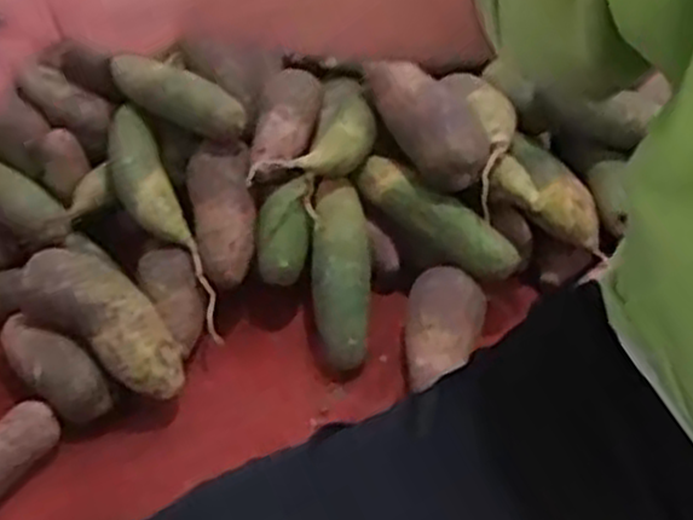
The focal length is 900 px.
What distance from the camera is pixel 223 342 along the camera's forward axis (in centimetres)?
89.3

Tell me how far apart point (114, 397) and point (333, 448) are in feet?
1.682

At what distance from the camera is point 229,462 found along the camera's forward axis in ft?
2.812

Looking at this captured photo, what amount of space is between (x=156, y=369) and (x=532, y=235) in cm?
40.4

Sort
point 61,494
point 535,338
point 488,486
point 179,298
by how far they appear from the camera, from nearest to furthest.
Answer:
point 488,486 < point 535,338 < point 61,494 < point 179,298

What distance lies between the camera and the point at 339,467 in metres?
0.363

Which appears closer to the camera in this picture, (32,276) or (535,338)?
(535,338)

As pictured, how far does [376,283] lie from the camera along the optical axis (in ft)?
3.072

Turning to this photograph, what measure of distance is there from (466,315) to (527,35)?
0.515 meters

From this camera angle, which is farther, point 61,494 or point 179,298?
point 179,298

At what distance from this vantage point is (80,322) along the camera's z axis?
2.703ft

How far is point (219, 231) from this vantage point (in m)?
0.893

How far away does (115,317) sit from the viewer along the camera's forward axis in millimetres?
822

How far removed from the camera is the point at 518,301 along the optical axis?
96.7cm

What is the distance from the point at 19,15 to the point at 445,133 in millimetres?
607

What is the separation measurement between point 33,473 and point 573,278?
55.1cm

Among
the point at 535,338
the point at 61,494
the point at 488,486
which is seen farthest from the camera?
the point at 61,494

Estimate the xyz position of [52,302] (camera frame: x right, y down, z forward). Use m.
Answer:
(-0.279, 0.041, 0.834)

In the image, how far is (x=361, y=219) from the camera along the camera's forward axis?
909mm

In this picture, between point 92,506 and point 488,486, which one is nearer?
point 488,486

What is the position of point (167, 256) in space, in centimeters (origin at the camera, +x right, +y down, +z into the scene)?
(-17.8, -0.3, 88.3)

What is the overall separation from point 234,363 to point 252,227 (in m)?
0.137

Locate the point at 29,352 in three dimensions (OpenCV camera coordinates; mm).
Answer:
(-301, 88, 833)
